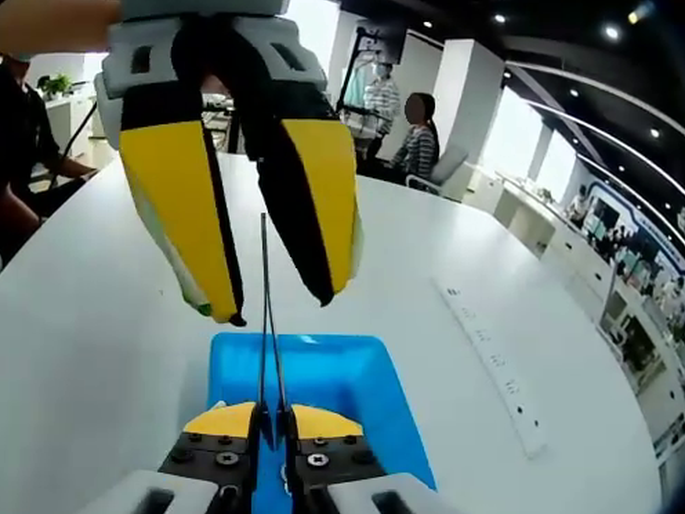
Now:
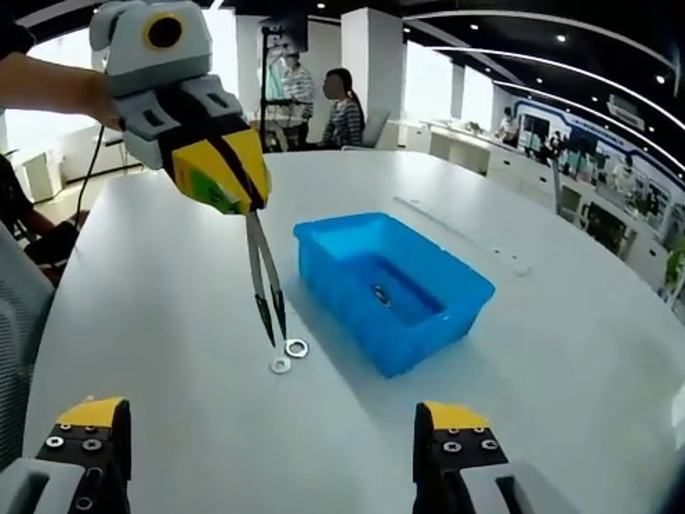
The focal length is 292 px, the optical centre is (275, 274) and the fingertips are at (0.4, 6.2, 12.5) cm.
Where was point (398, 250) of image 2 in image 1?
[369, 387]
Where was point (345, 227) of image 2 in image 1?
[313, 352]
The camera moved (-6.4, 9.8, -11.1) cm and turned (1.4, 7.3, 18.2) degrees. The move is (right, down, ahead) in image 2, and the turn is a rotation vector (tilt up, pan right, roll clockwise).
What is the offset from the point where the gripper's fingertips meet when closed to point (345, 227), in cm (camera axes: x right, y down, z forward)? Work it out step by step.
Same point in image 1: (313, 352)
Lens distortion: small
Corrected for the turn = (313, 352) rotated by (-1.4, -7.3, -18.2) degrees = (300, 349)
Parallax in y = 349 - 227 = 122 px
Pixels from centre = 349 - 274 = 75 px
Depth = (focal length · move down - pixels from centre · move ahead) / parallax = (292 · 9.8 - 75 · (-11.1)) / 122 = (2861.6 - (-832.5)) / 122 = 3694.1 / 122 = 30.3 cm
Right of the camera ≈ 7.5 cm
Down from the camera ≈ -5.0 cm
Offset = (right, down, depth) - fingertips = (7.5, -5.0, 30.3) - (0.4, 6.2, 12.5) = (7.1, -11.2, 17.8) cm
Between the fingers? no
